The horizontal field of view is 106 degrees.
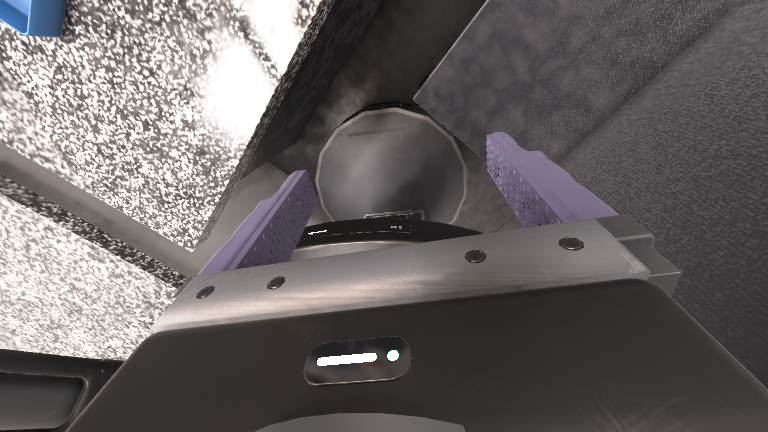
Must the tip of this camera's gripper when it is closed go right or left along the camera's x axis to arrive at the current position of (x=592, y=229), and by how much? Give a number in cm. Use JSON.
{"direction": "right", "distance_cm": 4.1}

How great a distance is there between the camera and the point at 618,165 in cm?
59.6

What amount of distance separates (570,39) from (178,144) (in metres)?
0.84

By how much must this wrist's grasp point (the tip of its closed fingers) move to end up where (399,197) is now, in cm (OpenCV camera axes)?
(5.3, -4.4, 95.5)

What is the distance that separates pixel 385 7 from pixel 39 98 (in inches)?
39.12

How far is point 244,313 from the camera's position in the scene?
0.224ft

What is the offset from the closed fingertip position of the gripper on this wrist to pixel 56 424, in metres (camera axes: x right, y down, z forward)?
(-0.298, 0.213, 0.075)

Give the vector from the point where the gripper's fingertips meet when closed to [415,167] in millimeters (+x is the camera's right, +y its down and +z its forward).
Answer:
(109, -151, 894)

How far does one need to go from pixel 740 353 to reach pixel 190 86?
82.3 cm

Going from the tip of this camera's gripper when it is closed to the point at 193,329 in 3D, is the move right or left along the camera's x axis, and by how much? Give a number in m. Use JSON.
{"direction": "left", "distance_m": 0.051}

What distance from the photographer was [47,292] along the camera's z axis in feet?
2.36

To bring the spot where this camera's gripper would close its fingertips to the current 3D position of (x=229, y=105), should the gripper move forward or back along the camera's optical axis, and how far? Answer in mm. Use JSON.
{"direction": "forward", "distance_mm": 325}

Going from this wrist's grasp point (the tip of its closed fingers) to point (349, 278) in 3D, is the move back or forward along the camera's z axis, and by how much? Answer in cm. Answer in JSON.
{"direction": "back", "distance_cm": 11.2}

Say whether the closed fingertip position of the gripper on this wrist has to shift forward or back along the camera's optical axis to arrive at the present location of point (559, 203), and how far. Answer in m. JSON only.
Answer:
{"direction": "back", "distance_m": 0.086}

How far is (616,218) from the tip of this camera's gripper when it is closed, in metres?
0.12

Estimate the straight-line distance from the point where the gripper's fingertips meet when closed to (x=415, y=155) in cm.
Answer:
90.0

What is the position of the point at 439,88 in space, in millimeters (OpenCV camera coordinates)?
(135, -311, 712)

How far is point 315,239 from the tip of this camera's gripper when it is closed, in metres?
0.33

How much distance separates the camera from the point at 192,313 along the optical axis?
72mm

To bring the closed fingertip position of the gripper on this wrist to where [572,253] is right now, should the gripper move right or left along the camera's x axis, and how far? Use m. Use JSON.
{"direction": "right", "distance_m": 0.033}
